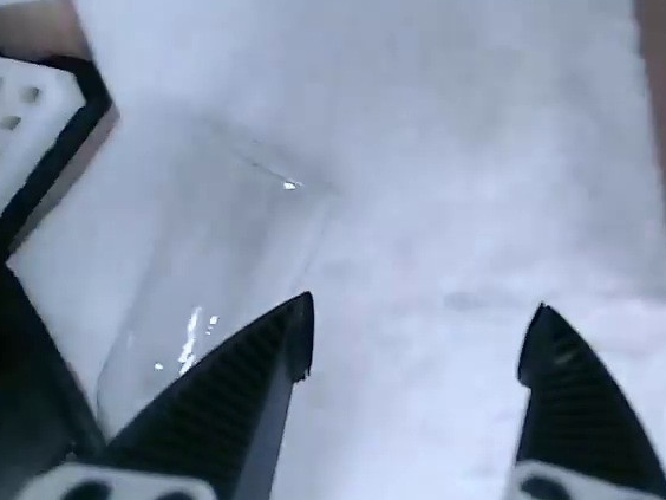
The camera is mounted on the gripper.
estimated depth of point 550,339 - 4.4 inches
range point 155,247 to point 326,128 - 2.7 inches
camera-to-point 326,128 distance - 6.8 inches
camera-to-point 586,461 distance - 3.2 inches
